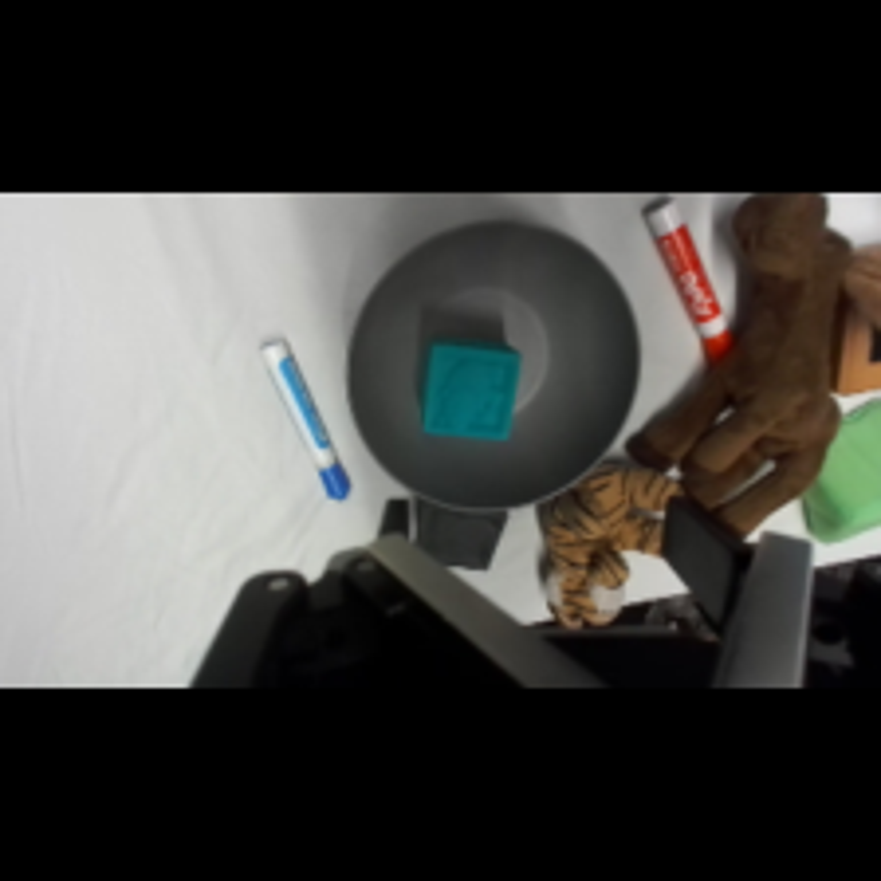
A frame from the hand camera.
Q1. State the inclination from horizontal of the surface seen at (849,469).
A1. 31°

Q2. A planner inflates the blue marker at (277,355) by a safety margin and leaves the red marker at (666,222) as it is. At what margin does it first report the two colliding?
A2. 24.3cm

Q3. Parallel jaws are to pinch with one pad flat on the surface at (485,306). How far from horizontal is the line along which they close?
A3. 88°

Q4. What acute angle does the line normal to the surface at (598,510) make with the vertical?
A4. 22°

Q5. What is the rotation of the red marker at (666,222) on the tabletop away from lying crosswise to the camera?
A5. 56°

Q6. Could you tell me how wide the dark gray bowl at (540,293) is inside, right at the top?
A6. 16.6cm

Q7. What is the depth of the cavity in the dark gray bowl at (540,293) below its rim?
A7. 5.2cm

